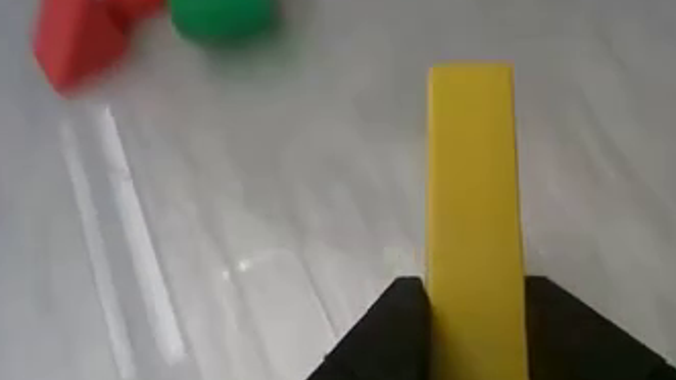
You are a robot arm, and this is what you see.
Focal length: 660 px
Operator: Is it the case that the yellow bar located at column 476, row 254 is closer to the camera than point column 211, row 221?
a) No
b) Yes
Robot: b)
Operator: What's the depth of point column 593, row 331 in this frame?
a) 312 millimetres
b) 80 millimetres
c) 158 millimetres
Robot: b)
Operator: Say which is nearer to the lens: point column 262, row 27 or point column 419, row 231.
a) point column 419, row 231
b) point column 262, row 27
Robot: a)
Operator: How far into the scene is point column 354, row 7, counting from the camera?
a) 222 millimetres
b) 351 millimetres
c) 140 millimetres
Robot: a)
Operator: Give me the depth of point column 180, row 207.
a) 196 millimetres
b) 99 millimetres
c) 388 millimetres
Robot: a)
